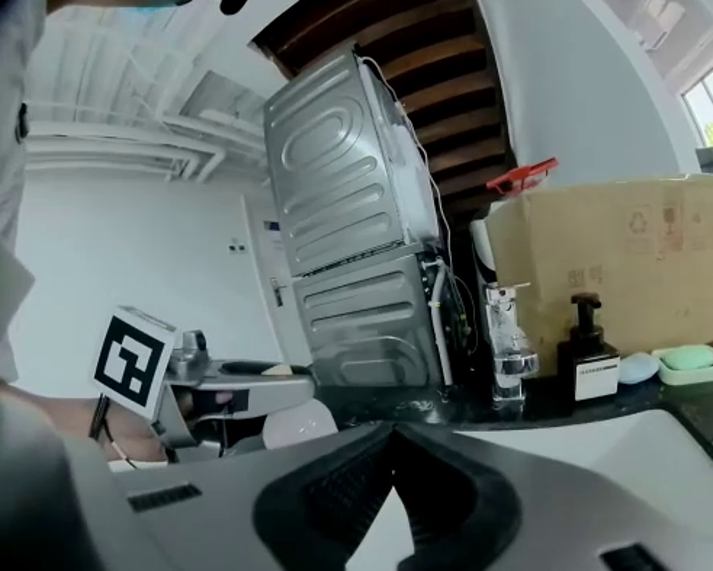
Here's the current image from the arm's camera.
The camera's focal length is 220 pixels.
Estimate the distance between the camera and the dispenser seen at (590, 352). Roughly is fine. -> 169 mm.
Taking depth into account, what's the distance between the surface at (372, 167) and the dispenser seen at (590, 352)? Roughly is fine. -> 687 mm.
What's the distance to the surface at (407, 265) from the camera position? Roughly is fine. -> 620 mm.
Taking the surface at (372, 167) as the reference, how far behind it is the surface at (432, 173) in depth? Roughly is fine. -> 1097 mm.
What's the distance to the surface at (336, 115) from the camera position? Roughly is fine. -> 682 mm.
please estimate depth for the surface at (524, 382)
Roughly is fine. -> 255 mm.
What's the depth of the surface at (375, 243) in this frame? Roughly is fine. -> 663 mm.
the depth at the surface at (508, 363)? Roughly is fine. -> 158 mm.
